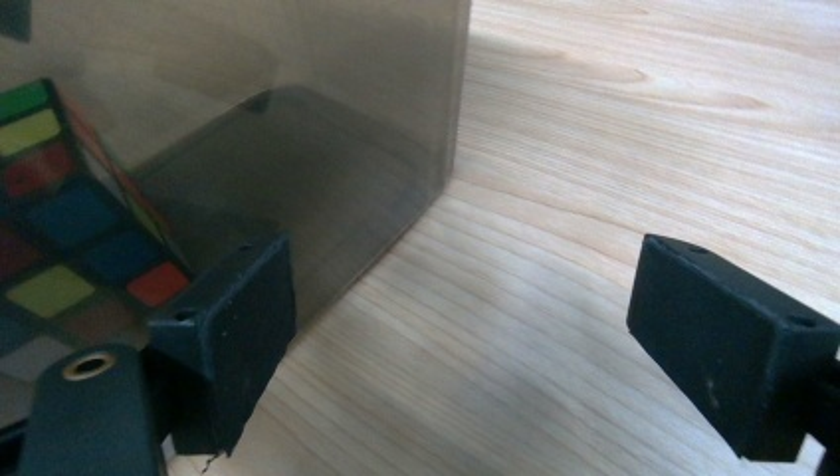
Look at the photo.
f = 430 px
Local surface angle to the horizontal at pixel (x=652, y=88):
0°
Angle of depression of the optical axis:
53°
